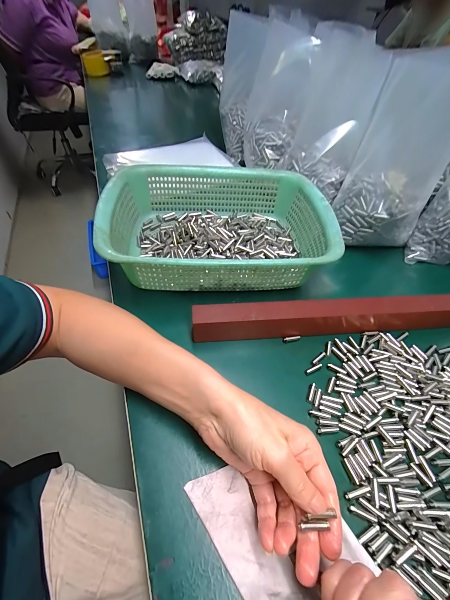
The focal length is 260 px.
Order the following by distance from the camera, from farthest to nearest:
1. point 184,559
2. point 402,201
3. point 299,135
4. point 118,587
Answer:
point 299,135, point 402,201, point 118,587, point 184,559

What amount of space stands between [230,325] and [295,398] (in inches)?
4.05

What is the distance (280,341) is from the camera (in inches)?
12.29

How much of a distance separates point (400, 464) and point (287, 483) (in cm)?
13.2

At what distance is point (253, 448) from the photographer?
0.537 ft

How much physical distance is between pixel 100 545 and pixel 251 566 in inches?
8.48

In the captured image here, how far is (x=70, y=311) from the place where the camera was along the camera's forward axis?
25.9 centimetres

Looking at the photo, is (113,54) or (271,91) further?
(113,54)

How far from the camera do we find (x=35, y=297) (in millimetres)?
239

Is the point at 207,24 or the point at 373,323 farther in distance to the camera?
the point at 207,24

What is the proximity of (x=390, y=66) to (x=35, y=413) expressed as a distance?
2.437 feet

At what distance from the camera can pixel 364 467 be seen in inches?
8.38

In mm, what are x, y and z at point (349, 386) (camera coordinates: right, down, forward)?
(132, 96, 268)

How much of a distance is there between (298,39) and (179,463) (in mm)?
661

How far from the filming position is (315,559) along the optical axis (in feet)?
0.483

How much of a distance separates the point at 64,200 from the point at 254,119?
1.910m

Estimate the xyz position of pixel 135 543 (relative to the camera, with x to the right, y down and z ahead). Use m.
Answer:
(-0.107, 0.294, 0.276)

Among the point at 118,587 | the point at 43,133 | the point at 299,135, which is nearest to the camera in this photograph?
the point at 118,587

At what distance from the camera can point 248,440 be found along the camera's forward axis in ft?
0.544

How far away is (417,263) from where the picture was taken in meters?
0.441

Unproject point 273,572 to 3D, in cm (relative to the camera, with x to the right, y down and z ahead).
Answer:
(3.5, 19.6, 16.2)

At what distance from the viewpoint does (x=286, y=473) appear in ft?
0.527

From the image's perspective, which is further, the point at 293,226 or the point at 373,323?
the point at 293,226
